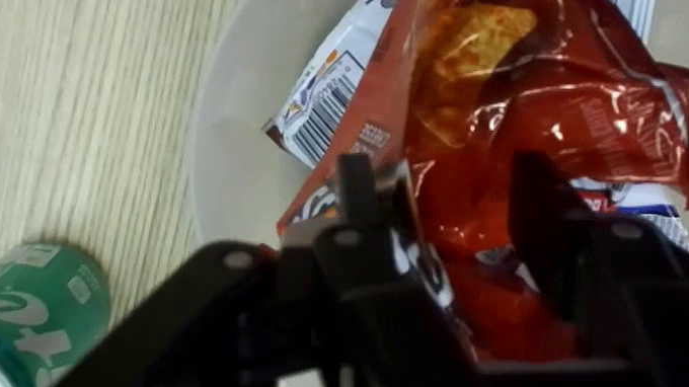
<question>So how far away from us is the spot at [133, 233] in this picture, in centimeters? Round it. Format: JSON</question>
<answer>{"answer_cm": 33}</answer>
<question>So how far away from us is the spot at [660, 4] in this picture, in centimeters? Round it. Format: JSON</question>
<answer>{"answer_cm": 26}</answer>
<question>So how far away from us is the spot at [200, 266] in this picture, in centimeters? Round it. Format: JSON</question>
<answer>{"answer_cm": 12}</answer>
<question>So how far away from us is the spot at [272, 325] in this picture, in centimeters? Round it. Format: JSON</question>
<answer>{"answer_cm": 12}</answer>
